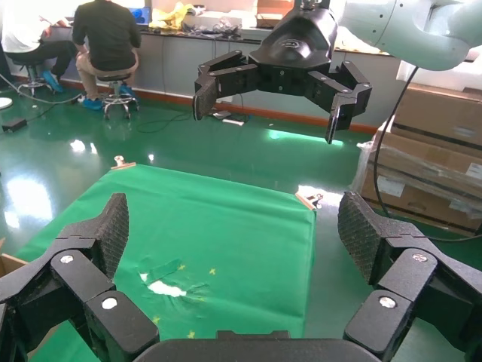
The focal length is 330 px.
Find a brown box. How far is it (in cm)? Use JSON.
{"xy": [473, 124], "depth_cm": 161.1}
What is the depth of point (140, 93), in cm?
373.2
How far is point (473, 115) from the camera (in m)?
1.594
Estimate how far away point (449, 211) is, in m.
1.841
